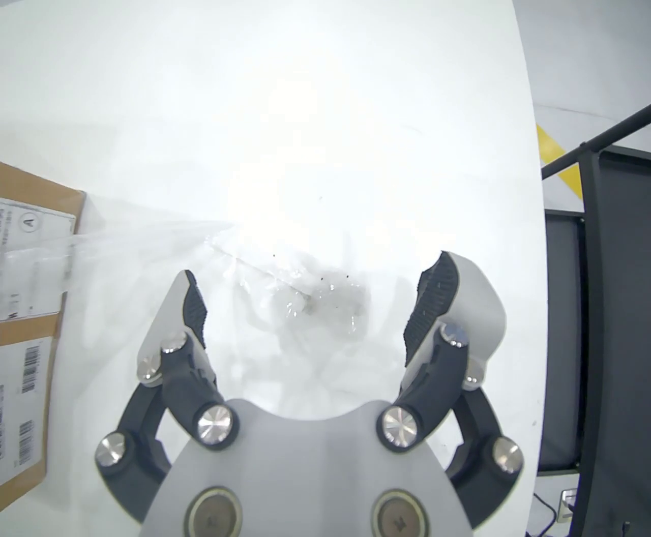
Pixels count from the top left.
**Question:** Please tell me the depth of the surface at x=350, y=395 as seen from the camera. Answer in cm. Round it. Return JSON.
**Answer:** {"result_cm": 17}

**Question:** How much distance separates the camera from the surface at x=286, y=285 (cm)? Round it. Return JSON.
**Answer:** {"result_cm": 17}

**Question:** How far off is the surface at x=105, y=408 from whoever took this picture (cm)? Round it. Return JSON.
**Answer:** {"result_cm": 17}

